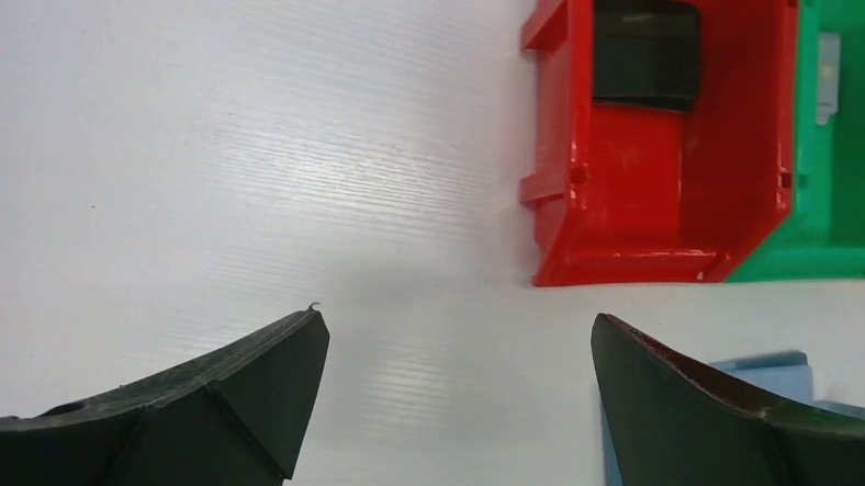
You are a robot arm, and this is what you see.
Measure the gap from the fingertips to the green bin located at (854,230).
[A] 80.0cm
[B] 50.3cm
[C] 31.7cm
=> [C]
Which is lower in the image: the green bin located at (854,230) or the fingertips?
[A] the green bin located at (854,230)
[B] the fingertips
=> [B]
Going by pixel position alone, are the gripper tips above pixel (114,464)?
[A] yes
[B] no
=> [A]
